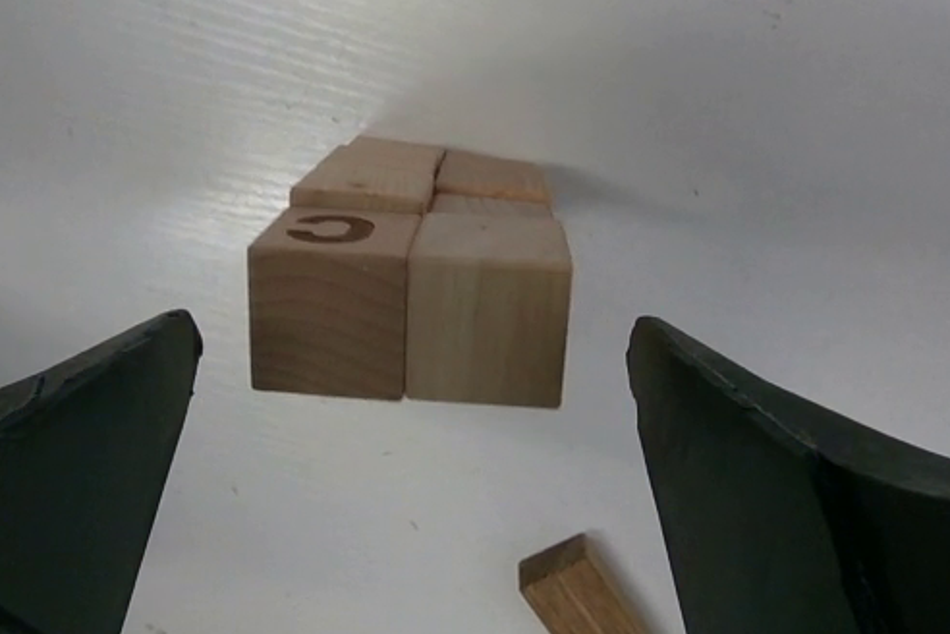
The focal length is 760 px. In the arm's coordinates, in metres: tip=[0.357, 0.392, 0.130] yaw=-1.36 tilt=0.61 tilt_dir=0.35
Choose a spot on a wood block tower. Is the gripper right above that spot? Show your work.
Wood block tower: at (406, 281)
Spot straight below the gripper: (409, 333)
Error right in the picture ≈ 0.001 m
Error up in the picture ≈ 0.013 m
Picture right, in the arm's axes = (cos(yaw), sin(yaw)) = (cos(-1.36), sin(-1.36)) = (0.209, -0.978)
Picture up, in the arm's axes = (-sin(yaw), cos(yaw)) = (0.978, 0.209)
Move = error right * picture right + error up * picture up = 0.001 * (0.209, -0.978) + 0.013 * (0.978, 0.209) = (0.013, 0.002) m
New position = tip + move = (0.357, 0.392) + (0.013, 0.002) = (0.370, 0.394) m
Distance to move = sqrt(0.013^2 + 0.002^2) = 0.013 m
Lined up (within 0.02 m)? 0.013 < 0.02, so yes
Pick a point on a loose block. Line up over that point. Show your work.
Loose block: at (587, 613)
Spot straight below the gripper: (409, 333)
Error right in the picture ≈ 0.051 m
Error up in the picture ≈ -0.154 m
Picture right, in the arm's axes = (cos(yaw), sin(yaw)) = (cos(-1.36), sin(-1.36)) = (0.209, -0.978)
Picture up, in the arm's axes = (-sin(yaw), cos(yaw)) = (0.978, 0.209)
Move = error right * picture right + error up * picture up = 0.051 * (0.209, -0.978) + (-0.154) * (0.978, 0.209) = (-0.140, -0.082) m
New position = tip + move = (0.357, 0.392) + (-0.140, -0.082) = (0.217, 0.310) m
Distance to move = sqrt((-0.140)^2 + (-0.082)^2) = 0.162 m
Already lined up (within 0.02 m)? 0.162 >= 0.02, so no
